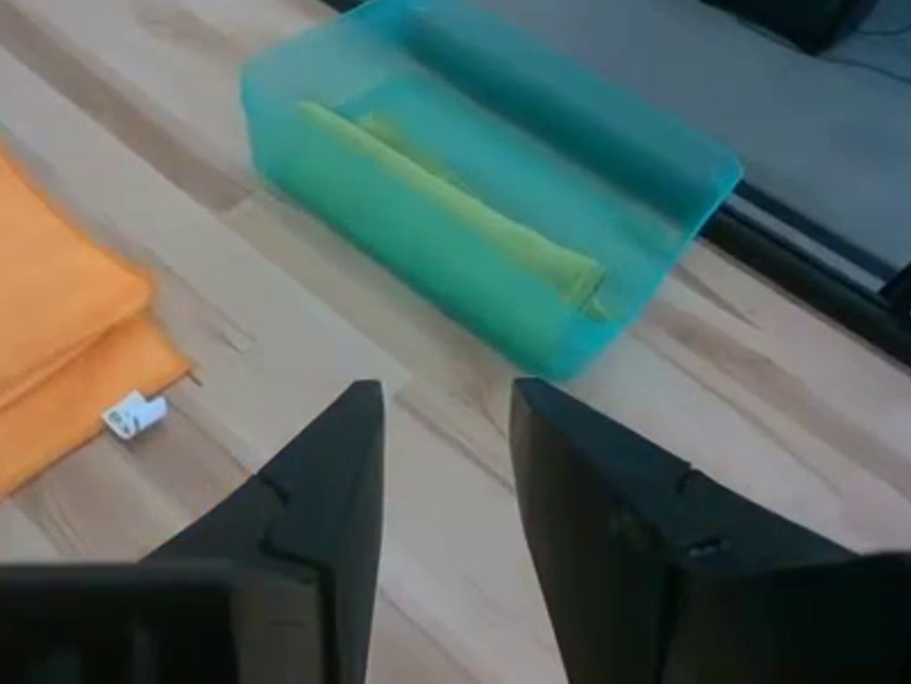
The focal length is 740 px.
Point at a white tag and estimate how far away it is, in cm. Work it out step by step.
Position in the image: (128, 416)
Opposite edges: (113, 431), (160, 395)
Size in the image = sqrt((160 - 113)**2 + (431 - 395)**2) = 59 px
Real size ~ 2.6 cm
Distance = focal length * real size / size in the image = 740 * 2.6 / 59 = 32.6 cm
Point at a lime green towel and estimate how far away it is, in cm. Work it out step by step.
Position in the image: (448, 201)
Opposite edges: (315, 102), (596, 291)
Size in the image = sqrt((596 - 315)**2 + (291 - 102)**2) = 339 px
Real size ~ 18.6 cm
Distance = focal length * real size / size in the image = 740 * 18.6 / 339 = 40.6 cm
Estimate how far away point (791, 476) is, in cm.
38.0
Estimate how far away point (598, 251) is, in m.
0.462
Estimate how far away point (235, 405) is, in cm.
35.7
